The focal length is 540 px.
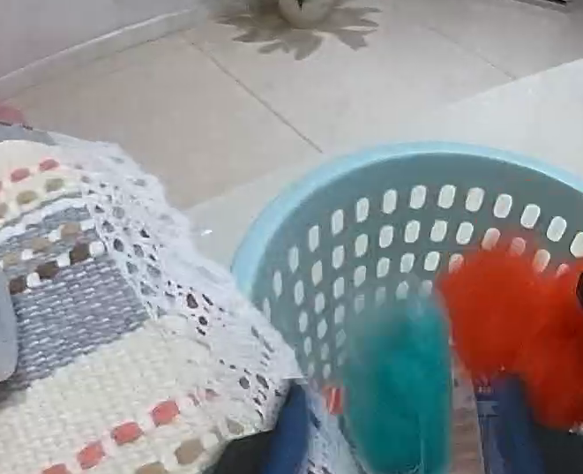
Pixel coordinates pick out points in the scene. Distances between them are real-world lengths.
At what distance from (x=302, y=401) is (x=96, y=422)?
7.2 cm

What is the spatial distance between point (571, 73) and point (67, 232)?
1005 millimetres

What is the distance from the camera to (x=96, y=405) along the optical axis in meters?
0.150

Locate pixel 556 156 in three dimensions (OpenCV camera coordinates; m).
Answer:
(0.392, -0.125, 0.738)

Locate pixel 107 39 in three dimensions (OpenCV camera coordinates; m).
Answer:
(-0.648, -0.657, 1.680)

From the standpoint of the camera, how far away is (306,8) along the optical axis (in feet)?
5.738

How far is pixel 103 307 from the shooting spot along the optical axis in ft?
0.562

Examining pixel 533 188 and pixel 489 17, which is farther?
pixel 489 17

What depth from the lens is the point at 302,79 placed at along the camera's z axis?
160.3 centimetres

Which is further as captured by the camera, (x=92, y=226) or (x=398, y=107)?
(x=398, y=107)

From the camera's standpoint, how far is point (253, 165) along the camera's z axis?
4.399 ft

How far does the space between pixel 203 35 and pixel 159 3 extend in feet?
0.660

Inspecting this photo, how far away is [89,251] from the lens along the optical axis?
0.605ft

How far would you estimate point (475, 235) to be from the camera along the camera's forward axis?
38.0 centimetres

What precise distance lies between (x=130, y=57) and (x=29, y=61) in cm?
35.3

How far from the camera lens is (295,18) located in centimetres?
179.0

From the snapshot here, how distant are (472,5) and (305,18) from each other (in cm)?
77.5

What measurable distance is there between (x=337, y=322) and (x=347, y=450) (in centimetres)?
25.2

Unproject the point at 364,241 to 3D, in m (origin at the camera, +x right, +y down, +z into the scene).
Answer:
(0.050, 0.003, 0.373)

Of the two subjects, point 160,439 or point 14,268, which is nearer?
point 160,439

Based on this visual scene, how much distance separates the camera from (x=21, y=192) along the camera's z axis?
0.202m

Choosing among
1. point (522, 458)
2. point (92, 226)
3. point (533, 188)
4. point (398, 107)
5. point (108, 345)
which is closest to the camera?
point (522, 458)

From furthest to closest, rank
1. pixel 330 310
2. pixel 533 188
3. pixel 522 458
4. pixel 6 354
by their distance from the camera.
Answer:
pixel 330 310
pixel 533 188
pixel 6 354
pixel 522 458
